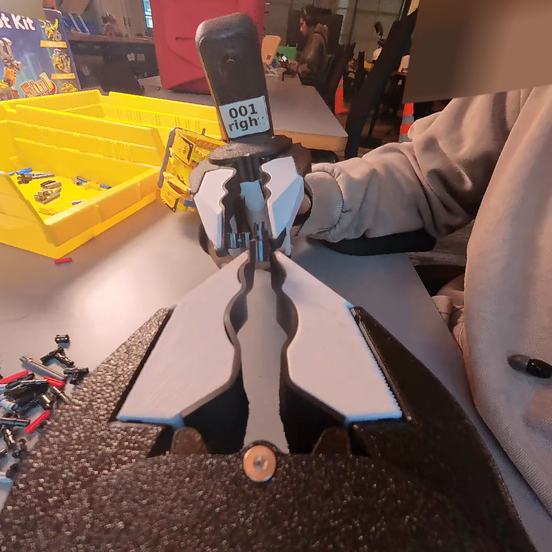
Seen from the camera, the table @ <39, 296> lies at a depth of 271 mm.
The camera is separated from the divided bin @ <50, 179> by 469 mm.
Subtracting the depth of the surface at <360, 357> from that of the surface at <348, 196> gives 261 mm.
